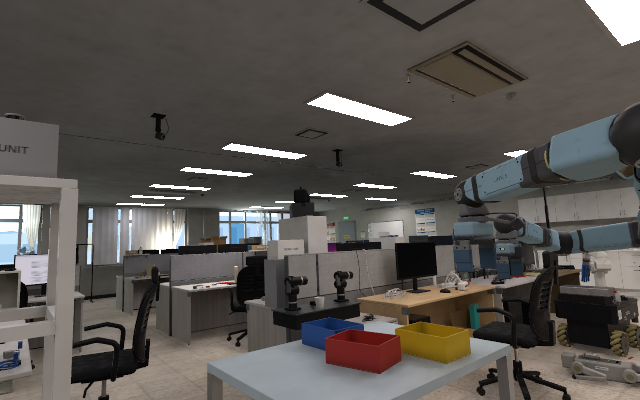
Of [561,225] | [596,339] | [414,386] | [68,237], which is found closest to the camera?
[414,386]

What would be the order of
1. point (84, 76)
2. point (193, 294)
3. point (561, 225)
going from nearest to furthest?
point (84, 76)
point (193, 294)
point (561, 225)

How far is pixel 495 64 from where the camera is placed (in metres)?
2.873

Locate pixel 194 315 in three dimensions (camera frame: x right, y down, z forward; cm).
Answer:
(-188.7, 173.7, 551.9)

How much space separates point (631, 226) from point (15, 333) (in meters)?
2.003

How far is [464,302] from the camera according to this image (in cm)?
434.8

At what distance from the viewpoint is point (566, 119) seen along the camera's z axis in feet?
14.393

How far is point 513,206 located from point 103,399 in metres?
9.548

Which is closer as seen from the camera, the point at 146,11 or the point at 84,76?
the point at 146,11

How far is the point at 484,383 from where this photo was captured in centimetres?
295.3

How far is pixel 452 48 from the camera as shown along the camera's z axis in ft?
8.608

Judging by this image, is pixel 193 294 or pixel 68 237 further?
pixel 193 294

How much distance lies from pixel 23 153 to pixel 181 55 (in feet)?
5.420

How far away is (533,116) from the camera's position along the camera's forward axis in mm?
4227

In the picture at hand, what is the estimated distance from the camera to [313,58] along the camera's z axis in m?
2.706

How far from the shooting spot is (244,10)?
2.126 meters

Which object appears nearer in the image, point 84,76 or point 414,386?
point 414,386

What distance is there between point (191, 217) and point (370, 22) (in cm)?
1096.3

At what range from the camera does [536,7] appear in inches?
86.91

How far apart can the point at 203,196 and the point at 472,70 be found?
798.1 centimetres

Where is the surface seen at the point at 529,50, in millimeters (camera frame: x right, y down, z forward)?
(1551, -1107, 2717)

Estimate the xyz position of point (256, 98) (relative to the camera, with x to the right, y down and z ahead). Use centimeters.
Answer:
(-58.7, -93.9, 339.5)

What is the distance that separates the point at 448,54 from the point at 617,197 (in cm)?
717.0
